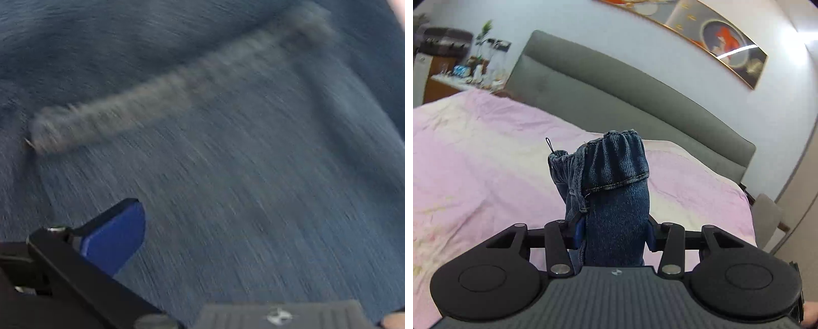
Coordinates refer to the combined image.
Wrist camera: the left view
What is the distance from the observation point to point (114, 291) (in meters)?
0.075

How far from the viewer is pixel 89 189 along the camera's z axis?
18.9 centimetres

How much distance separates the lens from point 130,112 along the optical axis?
199mm

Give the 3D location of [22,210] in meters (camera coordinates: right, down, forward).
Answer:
(-0.094, 0.026, 0.202)

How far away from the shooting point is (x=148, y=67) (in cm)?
20.1

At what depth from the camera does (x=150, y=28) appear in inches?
7.79

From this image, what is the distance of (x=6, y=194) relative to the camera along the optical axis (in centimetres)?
20.3

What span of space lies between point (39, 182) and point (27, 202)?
0.013 m

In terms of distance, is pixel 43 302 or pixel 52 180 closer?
pixel 43 302

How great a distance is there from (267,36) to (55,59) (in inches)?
4.33

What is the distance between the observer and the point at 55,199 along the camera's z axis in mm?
194

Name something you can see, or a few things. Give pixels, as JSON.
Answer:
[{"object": "hemmed leg cuff", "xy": [180, 86]}]

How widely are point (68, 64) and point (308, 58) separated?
12.3 centimetres

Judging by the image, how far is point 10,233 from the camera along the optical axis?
0.206 metres

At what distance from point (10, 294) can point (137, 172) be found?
0.399ft

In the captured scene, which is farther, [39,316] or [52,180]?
[52,180]

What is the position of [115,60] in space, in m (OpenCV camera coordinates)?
(-0.044, -0.050, 0.201)
